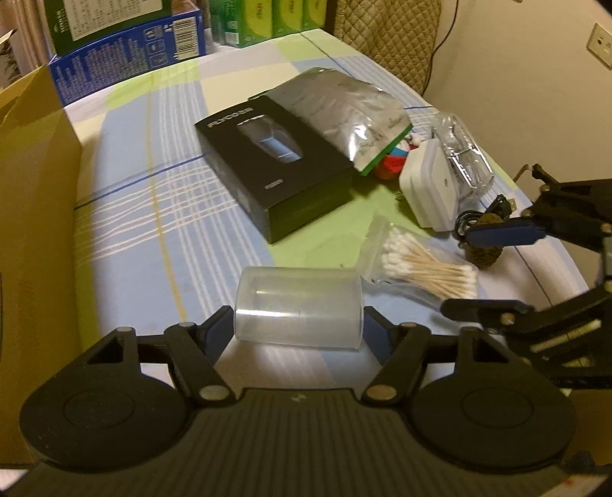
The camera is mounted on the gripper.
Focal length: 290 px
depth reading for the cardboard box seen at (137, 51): 324mm.
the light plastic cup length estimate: 67mm.
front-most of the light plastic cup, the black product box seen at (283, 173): The light plastic cup.
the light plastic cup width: 44mm.
